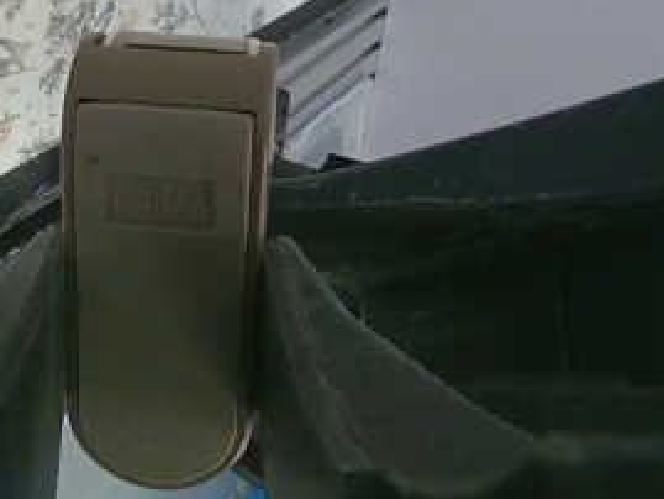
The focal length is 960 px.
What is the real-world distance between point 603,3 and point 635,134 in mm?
631

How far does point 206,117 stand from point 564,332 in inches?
3.58

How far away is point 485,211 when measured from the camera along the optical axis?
0.571 feet

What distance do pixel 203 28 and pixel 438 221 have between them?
1.206 ft

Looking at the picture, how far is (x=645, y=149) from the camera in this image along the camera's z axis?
0.171m

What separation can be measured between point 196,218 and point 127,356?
2.4 cm

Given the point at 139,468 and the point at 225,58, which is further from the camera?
the point at 139,468

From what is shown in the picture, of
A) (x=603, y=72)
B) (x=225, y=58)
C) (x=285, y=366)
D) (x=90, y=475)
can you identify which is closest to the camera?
(x=285, y=366)

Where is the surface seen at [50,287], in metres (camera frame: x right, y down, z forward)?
(-0.034, 0.005, 0.115)

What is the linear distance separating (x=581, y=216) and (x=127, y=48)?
92 mm

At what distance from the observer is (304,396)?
0.088m

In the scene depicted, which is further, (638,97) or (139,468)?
(638,97)

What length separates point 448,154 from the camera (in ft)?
0.582

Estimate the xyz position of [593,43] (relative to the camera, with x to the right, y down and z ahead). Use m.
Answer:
(0.203, -0.163, 0.777)

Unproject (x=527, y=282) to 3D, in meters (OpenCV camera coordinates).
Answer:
(0.035, 0.006, 0.185)

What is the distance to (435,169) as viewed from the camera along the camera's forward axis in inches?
6.94

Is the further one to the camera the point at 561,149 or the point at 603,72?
the point at 603,72

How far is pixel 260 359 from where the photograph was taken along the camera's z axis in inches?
4.06

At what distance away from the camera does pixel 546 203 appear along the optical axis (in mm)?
173

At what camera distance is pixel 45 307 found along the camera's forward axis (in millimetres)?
109

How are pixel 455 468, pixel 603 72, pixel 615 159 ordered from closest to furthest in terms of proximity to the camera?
pixel 455 468
pixel 615 159
pixel 603 72

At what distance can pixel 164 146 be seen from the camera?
117 mm
